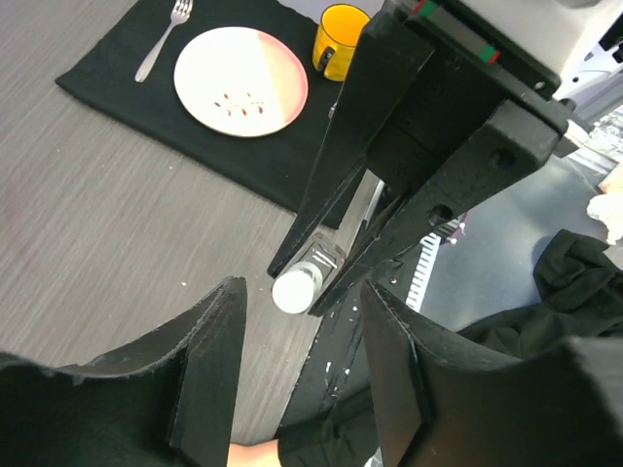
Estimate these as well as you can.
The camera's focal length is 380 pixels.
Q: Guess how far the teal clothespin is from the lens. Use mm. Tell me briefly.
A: The camera can't see the teal clothespin from here.
